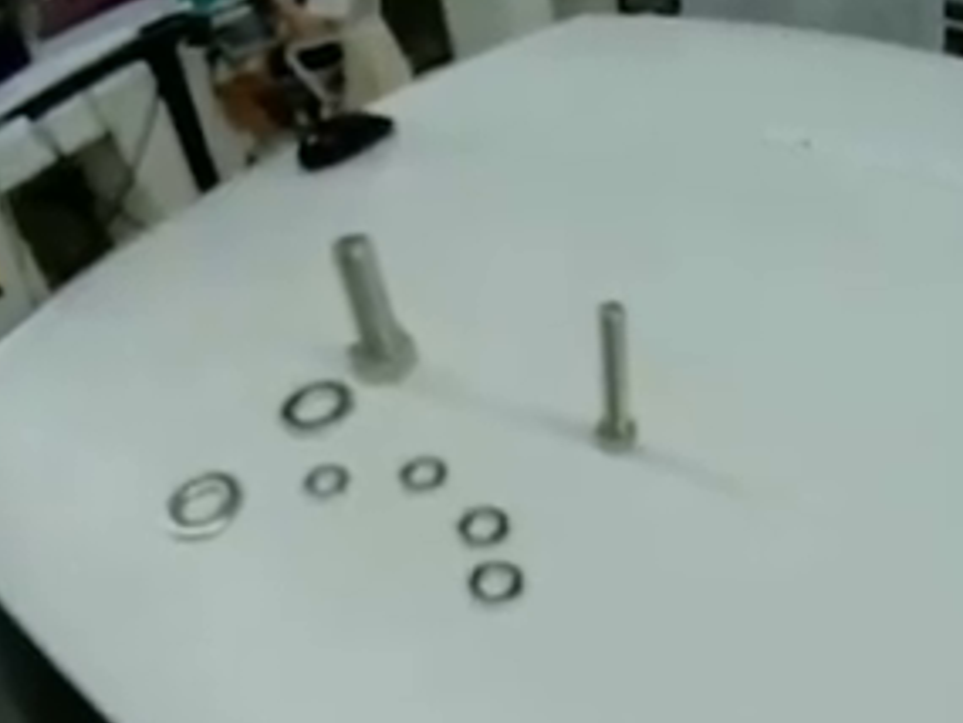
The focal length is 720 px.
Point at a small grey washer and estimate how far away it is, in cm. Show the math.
Pixel: (204, 505)
Endpoints: (169, 523), (242, 487)
Span in pixels = √((242 - 169)² + (523 - 487)²) = 81 px
True span ≈ 3.6 cm
Depth = focal length × true span / span in pixels = 720 × 3.6 / 81 = 32.0 cm
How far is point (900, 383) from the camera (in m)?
0.26
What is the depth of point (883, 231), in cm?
35.2
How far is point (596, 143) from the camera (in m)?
0.53
